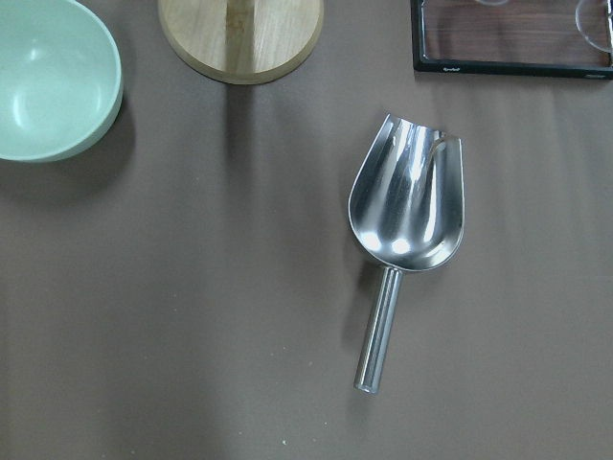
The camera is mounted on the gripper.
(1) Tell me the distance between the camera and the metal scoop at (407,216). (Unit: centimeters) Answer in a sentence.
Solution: I'd estimate 37.3 cm.
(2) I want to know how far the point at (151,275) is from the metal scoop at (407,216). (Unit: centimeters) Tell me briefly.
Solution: Around 21.9 cm, point to point.
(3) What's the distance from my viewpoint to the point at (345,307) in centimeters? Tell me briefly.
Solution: Somewhere near 38.0 cm.
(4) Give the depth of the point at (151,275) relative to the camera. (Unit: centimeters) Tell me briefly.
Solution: Roughly 36.9 cm from the viewpoint.
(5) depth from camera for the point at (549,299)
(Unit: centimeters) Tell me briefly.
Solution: 39.9 cm from the camera.
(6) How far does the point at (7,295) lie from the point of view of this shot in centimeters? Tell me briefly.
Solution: 35.5 cm.
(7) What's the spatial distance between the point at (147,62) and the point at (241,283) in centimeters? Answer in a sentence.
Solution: My estimate is 21.3 cm.
